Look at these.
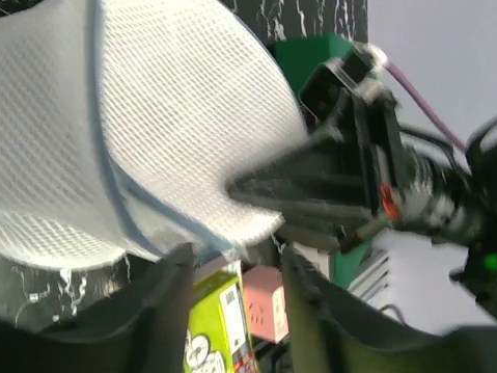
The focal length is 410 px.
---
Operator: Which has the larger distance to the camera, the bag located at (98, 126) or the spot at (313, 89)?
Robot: the spot at (313, 89)
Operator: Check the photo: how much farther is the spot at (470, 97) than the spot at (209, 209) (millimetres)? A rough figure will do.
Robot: 475 mm
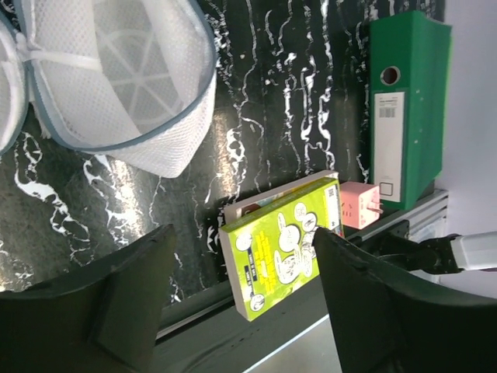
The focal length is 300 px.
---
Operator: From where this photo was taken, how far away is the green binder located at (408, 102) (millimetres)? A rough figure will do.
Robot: 479 mm
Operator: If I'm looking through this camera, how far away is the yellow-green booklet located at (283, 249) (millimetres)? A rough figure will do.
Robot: 405 mm
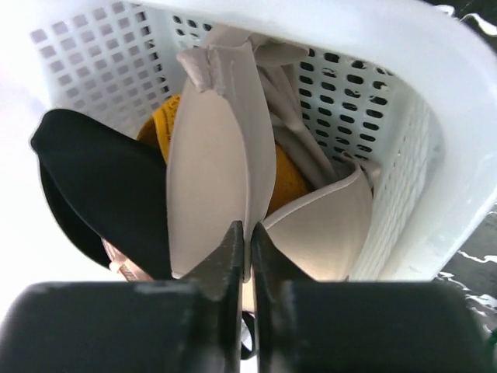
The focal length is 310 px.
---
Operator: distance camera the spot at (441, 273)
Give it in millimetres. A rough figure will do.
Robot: 258 mm
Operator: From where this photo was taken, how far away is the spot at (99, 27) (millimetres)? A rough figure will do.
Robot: 213 mm
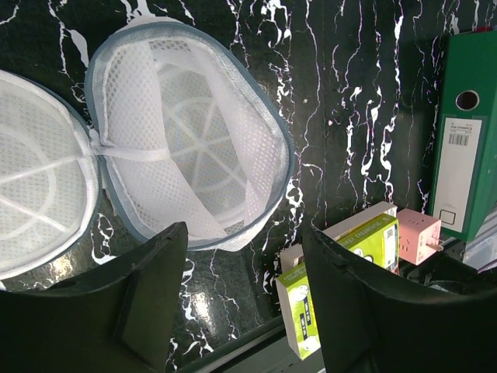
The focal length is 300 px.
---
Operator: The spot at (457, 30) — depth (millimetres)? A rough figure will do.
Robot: 444 mm
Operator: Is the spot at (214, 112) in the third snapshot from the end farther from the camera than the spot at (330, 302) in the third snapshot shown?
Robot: yes
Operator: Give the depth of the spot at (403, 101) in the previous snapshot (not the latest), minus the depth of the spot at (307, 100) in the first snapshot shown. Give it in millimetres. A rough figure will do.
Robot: -164 mm
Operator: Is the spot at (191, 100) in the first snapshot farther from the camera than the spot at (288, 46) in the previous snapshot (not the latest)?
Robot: yes
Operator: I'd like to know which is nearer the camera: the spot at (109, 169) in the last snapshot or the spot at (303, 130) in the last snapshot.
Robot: the spot at (109, 169) in the last snapshot
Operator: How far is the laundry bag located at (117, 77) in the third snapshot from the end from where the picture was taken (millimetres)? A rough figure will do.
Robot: 298 mm
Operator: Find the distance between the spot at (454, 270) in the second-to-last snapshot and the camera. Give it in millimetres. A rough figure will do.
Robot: 245 mm
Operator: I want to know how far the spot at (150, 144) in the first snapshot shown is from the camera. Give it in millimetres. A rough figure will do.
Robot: 202 mm
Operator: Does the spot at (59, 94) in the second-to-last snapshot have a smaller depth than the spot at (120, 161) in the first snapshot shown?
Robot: no
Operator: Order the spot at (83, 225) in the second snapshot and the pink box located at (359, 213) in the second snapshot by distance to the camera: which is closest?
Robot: the spot at (83, 225) in the second snapshot
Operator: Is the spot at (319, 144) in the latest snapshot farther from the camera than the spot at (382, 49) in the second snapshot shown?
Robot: no
